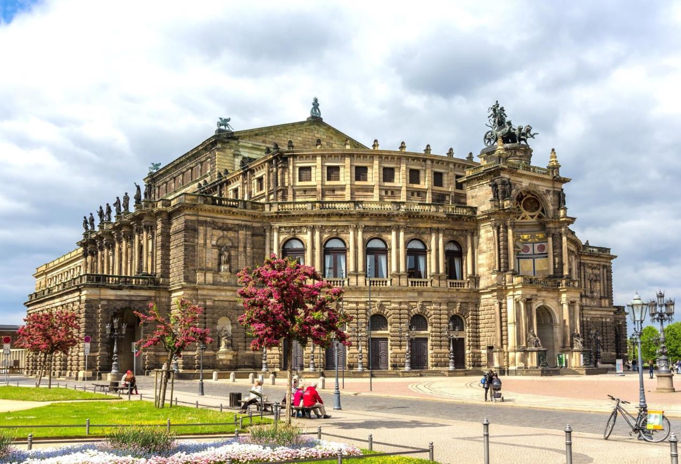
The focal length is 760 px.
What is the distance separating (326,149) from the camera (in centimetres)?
7212

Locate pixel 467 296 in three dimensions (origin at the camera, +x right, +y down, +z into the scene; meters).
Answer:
(11.51, 5.84, 68.75)

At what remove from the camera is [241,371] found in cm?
6294

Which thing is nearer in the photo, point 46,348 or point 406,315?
point 46,348

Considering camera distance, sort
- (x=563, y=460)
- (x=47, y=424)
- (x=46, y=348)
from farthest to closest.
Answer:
(x=46, y=348) → (x=47, y=424) → (x=563, y=460)

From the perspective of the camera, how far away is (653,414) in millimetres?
21062

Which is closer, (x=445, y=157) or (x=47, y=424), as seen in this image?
(x=47, y=424)

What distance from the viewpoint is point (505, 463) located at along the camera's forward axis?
1745 cm

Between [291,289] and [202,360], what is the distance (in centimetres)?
3819

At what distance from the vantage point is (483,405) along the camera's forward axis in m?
35.0

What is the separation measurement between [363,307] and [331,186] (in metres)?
13.0

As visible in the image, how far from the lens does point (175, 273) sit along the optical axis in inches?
2554

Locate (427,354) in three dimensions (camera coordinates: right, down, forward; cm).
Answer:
(761, 1070, 6644)

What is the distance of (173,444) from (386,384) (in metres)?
36.5

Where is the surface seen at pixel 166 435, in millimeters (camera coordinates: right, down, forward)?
(-3888, 4547, 17000)

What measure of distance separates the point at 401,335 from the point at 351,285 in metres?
6.11

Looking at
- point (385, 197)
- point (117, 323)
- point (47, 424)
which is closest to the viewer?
point (47, 424)

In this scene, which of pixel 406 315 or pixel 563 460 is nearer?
pixel 563 460

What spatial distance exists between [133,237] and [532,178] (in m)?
38.6

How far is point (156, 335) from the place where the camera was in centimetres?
3291

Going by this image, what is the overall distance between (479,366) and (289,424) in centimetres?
4824

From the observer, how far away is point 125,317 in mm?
71938

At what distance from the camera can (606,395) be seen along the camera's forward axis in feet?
129
